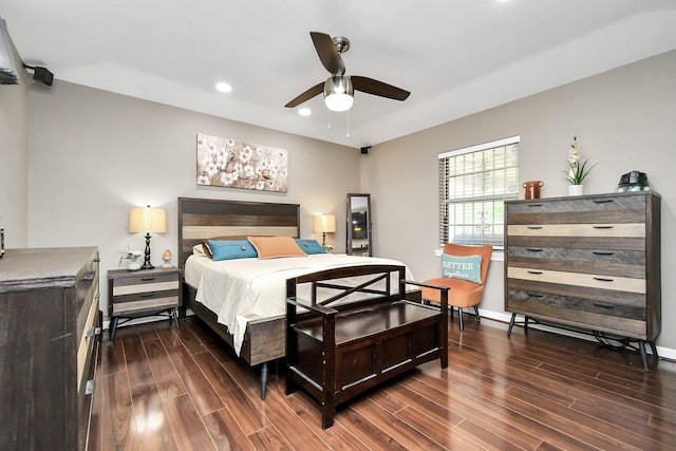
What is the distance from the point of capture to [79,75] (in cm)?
325

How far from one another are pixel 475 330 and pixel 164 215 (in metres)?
3.87

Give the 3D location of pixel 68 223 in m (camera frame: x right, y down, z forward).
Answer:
(-2.92, -0.02, 3.29)

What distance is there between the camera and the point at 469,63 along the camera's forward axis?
3.24 metres

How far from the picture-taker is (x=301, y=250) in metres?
4.03

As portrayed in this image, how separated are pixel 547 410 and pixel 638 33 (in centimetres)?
320

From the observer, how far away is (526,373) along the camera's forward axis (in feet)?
8.09

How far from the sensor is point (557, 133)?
11.1 ft

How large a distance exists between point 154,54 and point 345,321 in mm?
3154

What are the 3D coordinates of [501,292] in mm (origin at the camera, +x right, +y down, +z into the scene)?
(2066, 842, 3842)

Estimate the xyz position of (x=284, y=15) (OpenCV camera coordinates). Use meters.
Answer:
(-0.43, -1.71, 2.47)

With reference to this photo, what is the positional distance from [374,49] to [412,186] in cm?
248

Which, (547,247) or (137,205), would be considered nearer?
(547,247)

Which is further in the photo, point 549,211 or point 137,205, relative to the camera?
point 137,205

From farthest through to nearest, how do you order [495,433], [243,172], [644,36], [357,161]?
[357,161]
[243,172]
[644,36]
[495,433]

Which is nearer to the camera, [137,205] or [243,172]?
[137,205]

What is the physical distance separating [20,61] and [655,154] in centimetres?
604

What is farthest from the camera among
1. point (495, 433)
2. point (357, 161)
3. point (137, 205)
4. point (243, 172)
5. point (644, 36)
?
point (357, 161)

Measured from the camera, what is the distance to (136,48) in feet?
9.54

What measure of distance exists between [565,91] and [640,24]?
0.80 m

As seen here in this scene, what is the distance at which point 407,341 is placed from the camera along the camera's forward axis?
226cm

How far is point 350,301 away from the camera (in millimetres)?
2650

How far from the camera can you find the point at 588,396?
2127 mm
